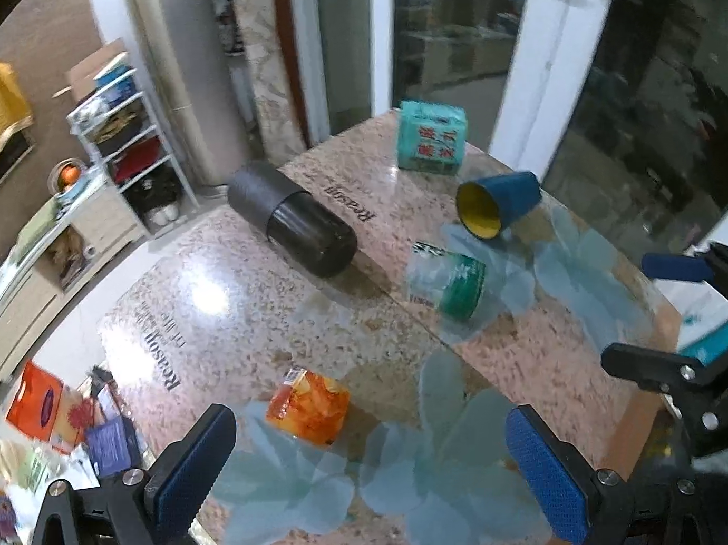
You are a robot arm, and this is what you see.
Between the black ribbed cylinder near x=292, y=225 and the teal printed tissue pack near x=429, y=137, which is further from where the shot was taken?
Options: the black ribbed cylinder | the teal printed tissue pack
the teal printed tissue pack
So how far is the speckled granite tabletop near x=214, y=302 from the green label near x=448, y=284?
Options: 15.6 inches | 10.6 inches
10.6 inches
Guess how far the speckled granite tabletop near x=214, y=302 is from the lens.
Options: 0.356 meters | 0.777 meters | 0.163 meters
0.356 meters
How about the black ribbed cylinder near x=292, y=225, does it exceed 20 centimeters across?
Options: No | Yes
No
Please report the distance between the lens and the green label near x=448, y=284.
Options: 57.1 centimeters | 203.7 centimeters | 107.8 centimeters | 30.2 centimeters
30.2 centimeters
